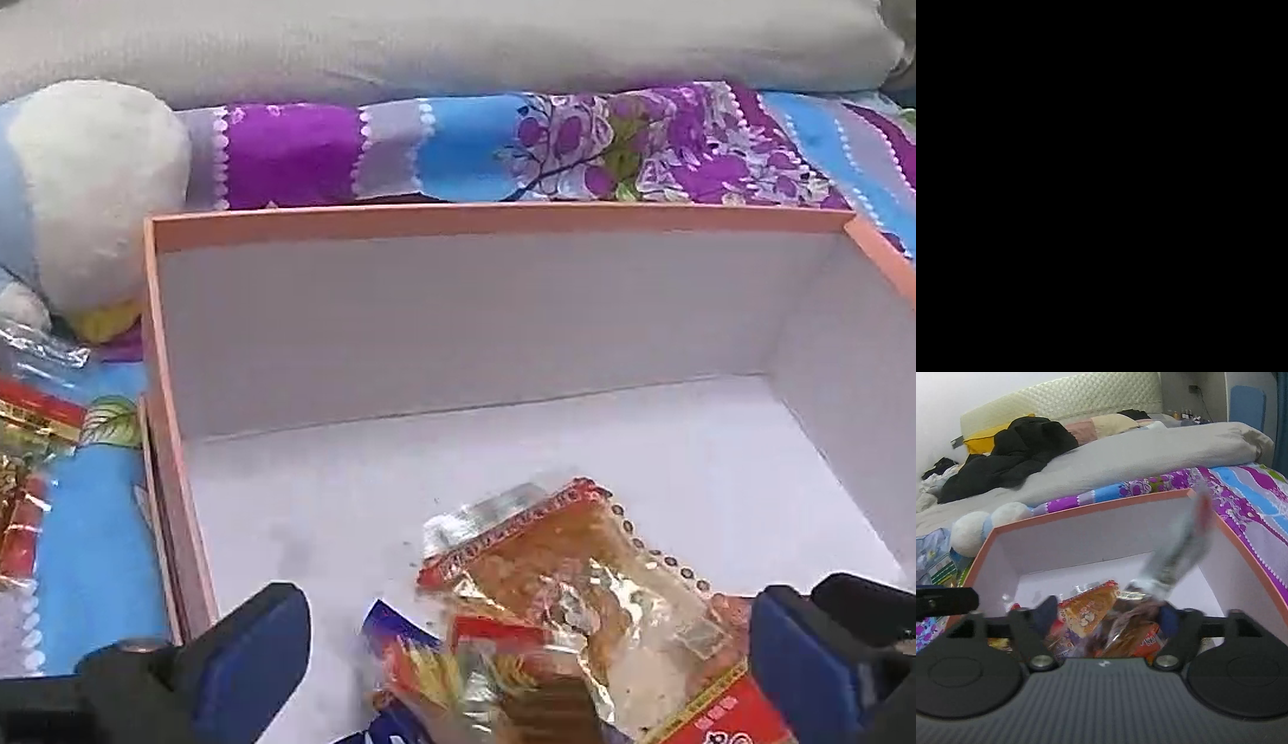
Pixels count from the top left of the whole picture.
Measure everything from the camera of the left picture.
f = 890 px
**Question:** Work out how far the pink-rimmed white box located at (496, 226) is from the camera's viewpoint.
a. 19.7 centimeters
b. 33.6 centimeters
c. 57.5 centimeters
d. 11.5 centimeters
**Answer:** b

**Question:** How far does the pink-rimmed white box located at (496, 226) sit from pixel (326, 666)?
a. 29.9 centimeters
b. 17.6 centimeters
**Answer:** b

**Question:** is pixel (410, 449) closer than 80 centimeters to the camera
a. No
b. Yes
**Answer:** b

